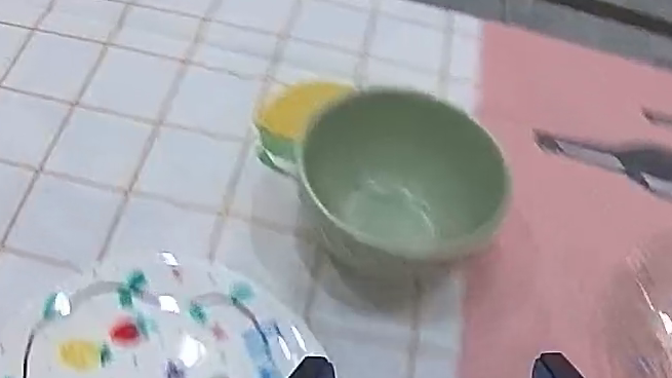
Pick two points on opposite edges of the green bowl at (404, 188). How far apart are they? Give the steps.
True size ≈ 9.5 cm
Edge pixels: (300, 144), (505, 210)
Size in pixels = sqrt((505 - 300)^2 + (210 - 144)^2) = 215 px
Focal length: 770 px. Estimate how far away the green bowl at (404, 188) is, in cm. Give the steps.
Depth = focal length * true size / size in pixels = 770 * 9.5 / 215 = 34.0 cm
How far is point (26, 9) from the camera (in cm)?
40.5
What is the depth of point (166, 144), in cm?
37.2
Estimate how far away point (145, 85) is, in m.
0.393
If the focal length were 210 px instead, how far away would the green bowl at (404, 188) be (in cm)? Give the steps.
Depth = focal length * true size / size in pixels = 210 * 9.5 / 215 = 9.3 cm
